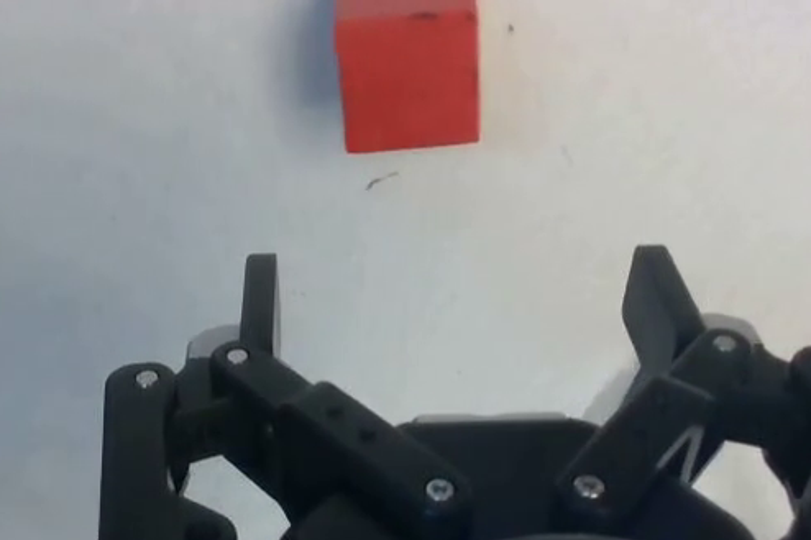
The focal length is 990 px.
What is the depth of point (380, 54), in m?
0.343
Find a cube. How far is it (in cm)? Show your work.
Position in the image: (407, 74)
Edge pixels: (341, 77), (479, 73)
Apparent size = sqrt((479 - 341)^2 + (77 - 73)^2) = 138 px
Physical size ≈ 4.8 cm
Depth = focal length * physical size / apparent size = 990 * 4.8 / 138 = 34.4 cm
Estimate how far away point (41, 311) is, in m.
0.482
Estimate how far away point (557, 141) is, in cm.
41.6
